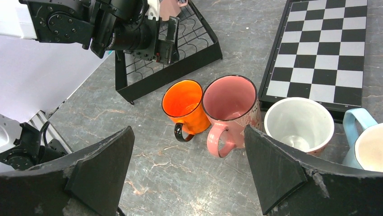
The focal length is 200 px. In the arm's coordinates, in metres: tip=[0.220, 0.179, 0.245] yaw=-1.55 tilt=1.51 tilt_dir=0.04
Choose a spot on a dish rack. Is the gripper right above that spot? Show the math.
Dish rack: at (180, 68)
Going straight down, the gripper lands at: (239, 193)
Gap right in the image ~ -0.096 m
Gap up in the image ~ 0.290 m
Image right, in the arm's axes = (cos(yaw), sin(yaw)) = (cos(-1.55), sin(-1.55)) = (0.021, -1.000)
Image up, in the arm's axes = (-sin(yaw), cos(yaw)) = (1.000, 0.021)
Move = gap right * image right + gap up * image up = -0.096 * (0.021, -1.000) + 0.290 * (1.000, 0.021) = (0.288, 0.102) m
New position = tip + move = (0.220, 0.179) + (0.288, 0.102) = (0.508, 0.281) m
Length of the move = sqrt(0.288**2 + 0.102**2) = 0.306 m
Lined up (within 0.02 m)? 0.306 >= 0.02, so no
